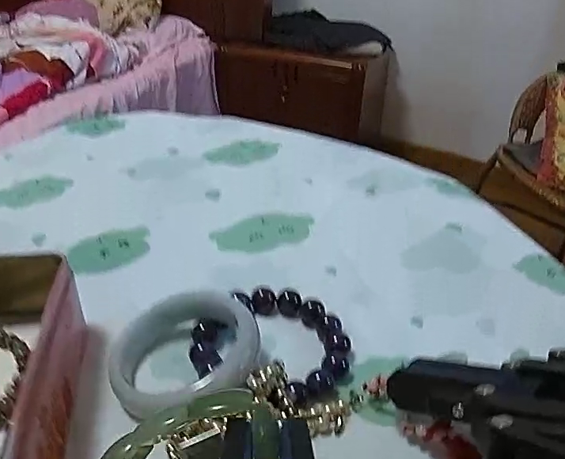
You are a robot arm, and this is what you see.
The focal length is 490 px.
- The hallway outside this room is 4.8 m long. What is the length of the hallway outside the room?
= The hallway is 4.8 m long.
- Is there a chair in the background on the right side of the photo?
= Yes, part of a chair can be seen at the right edge.
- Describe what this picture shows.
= Several bracelets and bangles lie beside an open pink-sided box on a table with a white and green patterned cover, with a bed, a wooden cabinet and a chair in the background.
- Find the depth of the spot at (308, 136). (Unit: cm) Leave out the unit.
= 46.4
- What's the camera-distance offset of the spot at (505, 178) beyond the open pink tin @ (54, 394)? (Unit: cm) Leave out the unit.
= 91.9
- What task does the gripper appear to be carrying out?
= It seems to be handling jewelry on a table, perhaps sorting it or putting it into a box.
